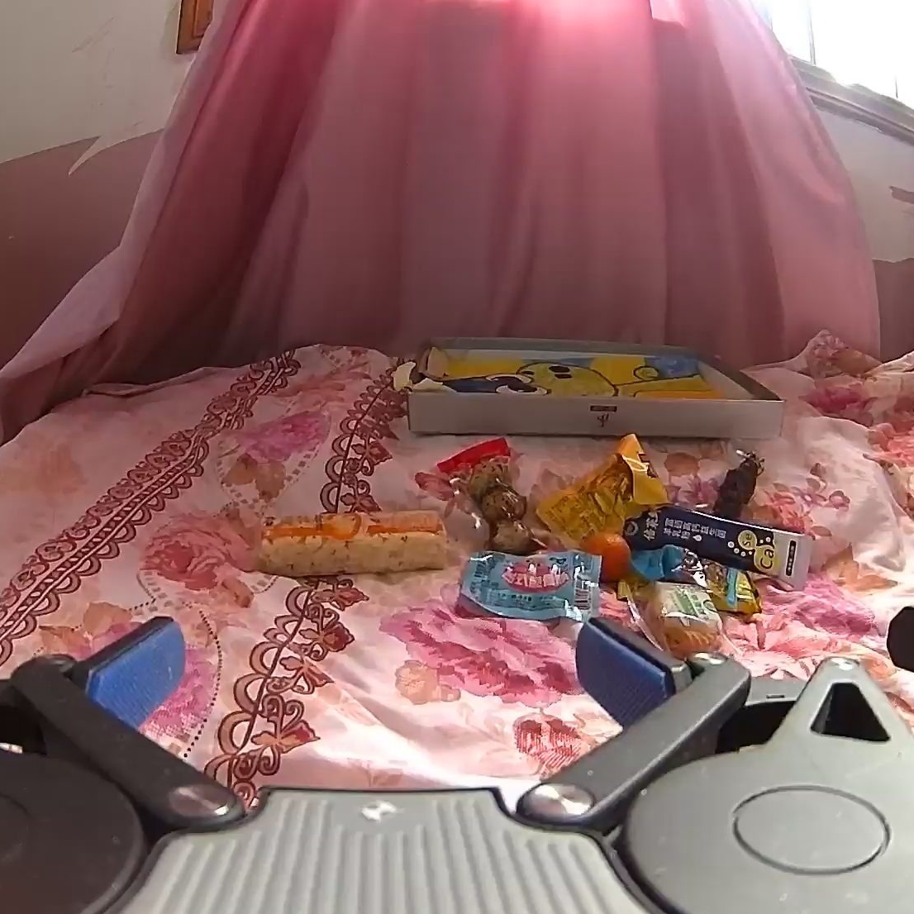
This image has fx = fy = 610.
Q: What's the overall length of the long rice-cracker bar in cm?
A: 12.8cm
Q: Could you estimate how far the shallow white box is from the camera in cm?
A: 49.6cm
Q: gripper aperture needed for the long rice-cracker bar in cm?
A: 4.2cm
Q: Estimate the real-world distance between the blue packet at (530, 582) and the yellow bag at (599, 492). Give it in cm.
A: 11.3cm
